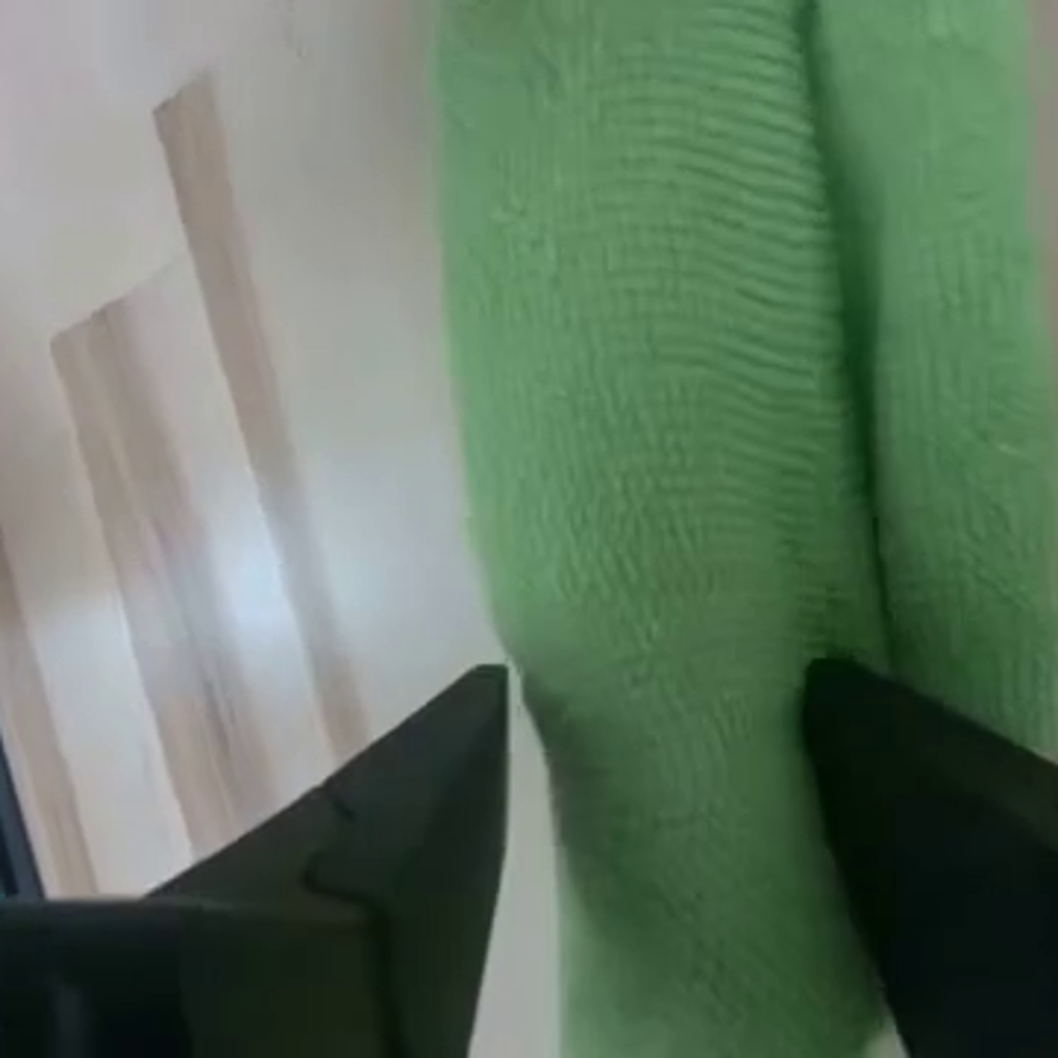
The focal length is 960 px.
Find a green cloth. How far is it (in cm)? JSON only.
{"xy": [753, 357], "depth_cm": 9.8}
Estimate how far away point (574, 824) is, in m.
0.10
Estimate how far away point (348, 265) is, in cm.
14.8
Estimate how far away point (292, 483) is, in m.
0.16
